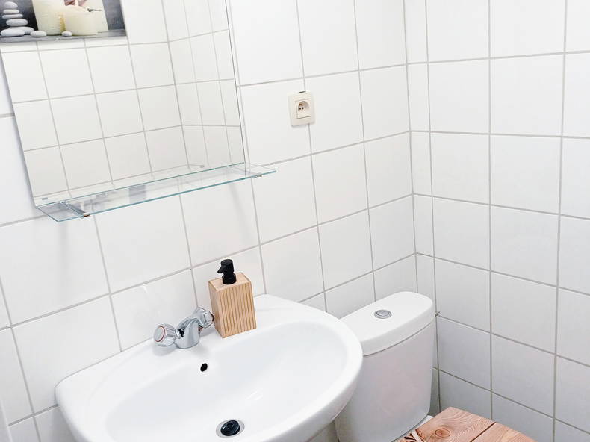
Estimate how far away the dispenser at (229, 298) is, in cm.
146.0
